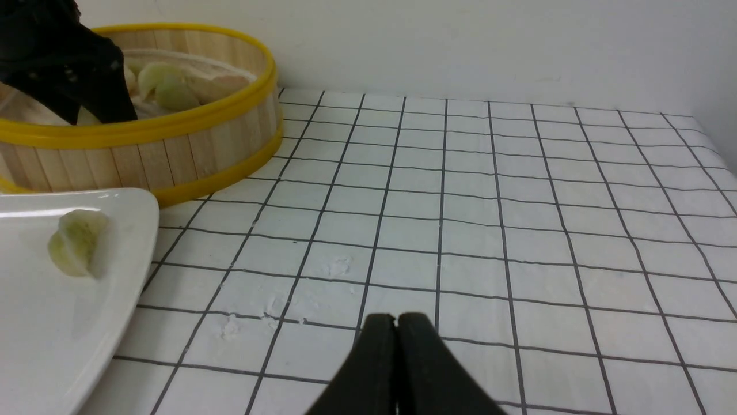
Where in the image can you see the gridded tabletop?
(518, 230)
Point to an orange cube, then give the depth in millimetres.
This photo doesn't show any orange cube.
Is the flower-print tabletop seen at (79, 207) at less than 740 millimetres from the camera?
I can't spot any flower-print tabletop.
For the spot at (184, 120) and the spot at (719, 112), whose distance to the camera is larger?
the spot at (719, 112)
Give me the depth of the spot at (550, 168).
466 millimetres
